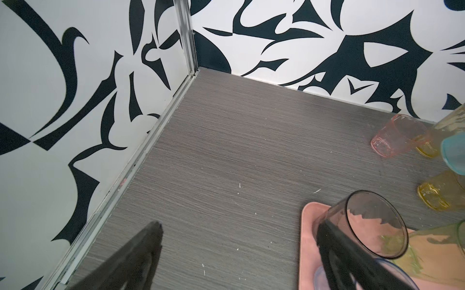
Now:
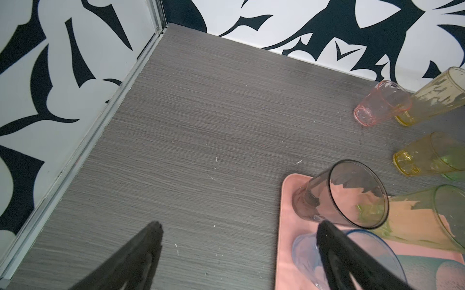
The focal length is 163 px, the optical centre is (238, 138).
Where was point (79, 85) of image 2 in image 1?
[131, 120]
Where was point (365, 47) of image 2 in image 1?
[377, 83]
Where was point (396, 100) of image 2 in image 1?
[414, 133]
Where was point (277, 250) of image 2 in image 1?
[299, 280]
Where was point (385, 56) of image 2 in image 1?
[399, 90]
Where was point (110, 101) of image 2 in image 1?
[150, 132]
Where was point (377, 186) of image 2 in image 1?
[395, 218]
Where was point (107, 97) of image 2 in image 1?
[148, 128]
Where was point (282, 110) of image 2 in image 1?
[299, 141]
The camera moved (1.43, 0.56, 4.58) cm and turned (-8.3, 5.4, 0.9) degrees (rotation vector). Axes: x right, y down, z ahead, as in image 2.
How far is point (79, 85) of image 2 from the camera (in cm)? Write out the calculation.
In image 1: (131, 120)
Lens distortion: small
Corrected for the turn = (131, 120) rotated by (8.3, -5.4, -0.9) degrees = (104, 95)
Shift in x = 104 - 79 = 25 px
Pixels from centre = 104 - 238 = -134 px
Depth = (focal length * move right - pixels from centre * move ahead) / shift = (163 * 1.43 - (-134) * 4.58) / 25 = (233.09 - (-613.72)) / 25 = 846.81 / 25 = 33.9 cm
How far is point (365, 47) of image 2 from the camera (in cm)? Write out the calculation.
In image 1: (377, 83)
Lens distortion: small, but non-square pixels can throw off triangulation
Depth by eye ~ 49.7 cm
